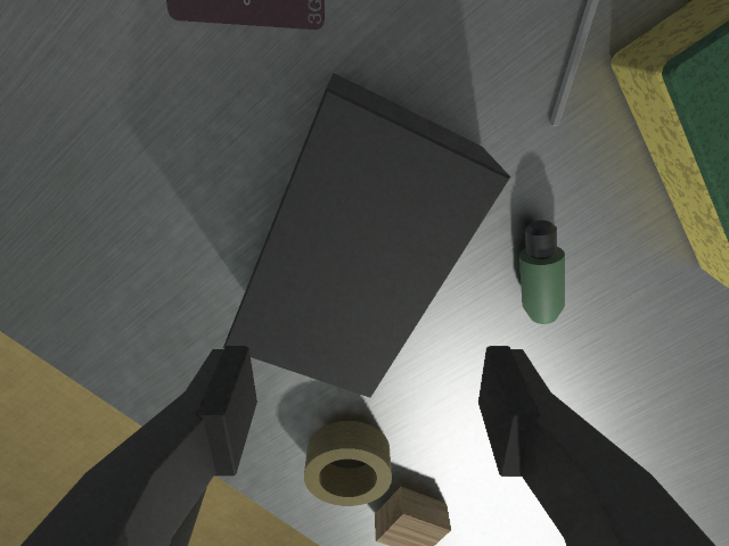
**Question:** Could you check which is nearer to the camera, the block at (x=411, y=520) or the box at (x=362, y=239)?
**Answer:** The box.

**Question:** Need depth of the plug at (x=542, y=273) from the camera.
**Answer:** 19.2 cm.

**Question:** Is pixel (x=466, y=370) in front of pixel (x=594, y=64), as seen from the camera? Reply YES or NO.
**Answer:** NO.

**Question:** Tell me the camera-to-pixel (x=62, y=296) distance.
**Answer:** 21.6 cm.

